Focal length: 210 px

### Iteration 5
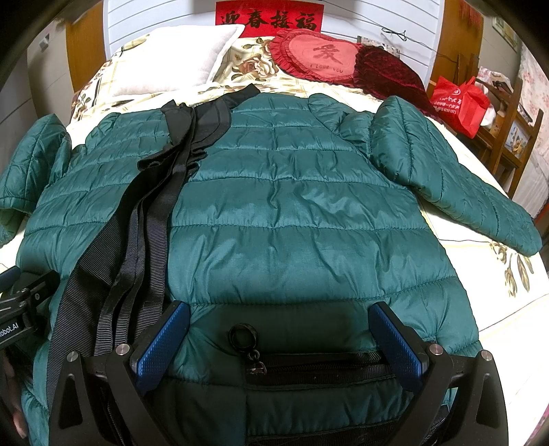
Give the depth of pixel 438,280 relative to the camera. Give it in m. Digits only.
0.11
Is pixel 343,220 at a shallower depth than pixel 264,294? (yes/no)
no
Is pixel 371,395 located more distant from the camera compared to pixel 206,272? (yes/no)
no

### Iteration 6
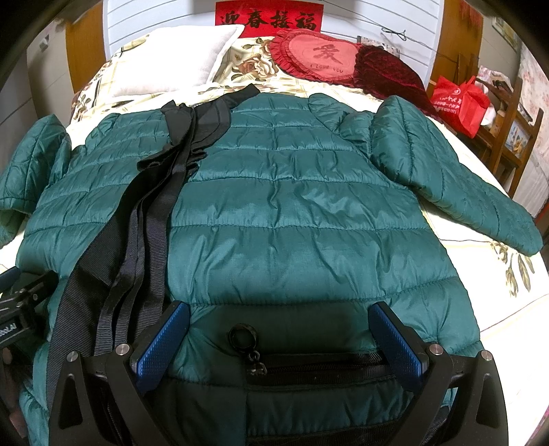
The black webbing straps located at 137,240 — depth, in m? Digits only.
0.11
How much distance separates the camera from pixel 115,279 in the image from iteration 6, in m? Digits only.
0.09
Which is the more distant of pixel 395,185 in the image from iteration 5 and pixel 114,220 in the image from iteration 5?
pixel 395,185 in the image from iteration 5
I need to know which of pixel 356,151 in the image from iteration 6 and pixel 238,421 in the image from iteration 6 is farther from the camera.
pixel 356,151 in the image from iteration 6
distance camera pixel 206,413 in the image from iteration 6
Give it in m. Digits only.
0.06
